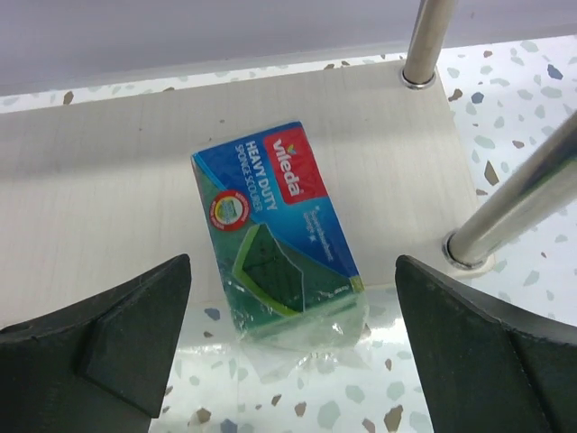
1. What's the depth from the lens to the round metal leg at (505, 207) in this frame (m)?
Looks like 0.168 metres.
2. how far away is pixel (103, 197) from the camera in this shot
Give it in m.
0.290 metres or so.
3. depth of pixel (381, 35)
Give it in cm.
Approximately 39.9 centimetres.
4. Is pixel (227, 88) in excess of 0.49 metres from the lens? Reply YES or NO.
NO
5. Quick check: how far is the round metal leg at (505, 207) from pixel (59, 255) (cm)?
It comes to 30.6 centimetres.
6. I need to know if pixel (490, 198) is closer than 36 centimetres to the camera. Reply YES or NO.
YES
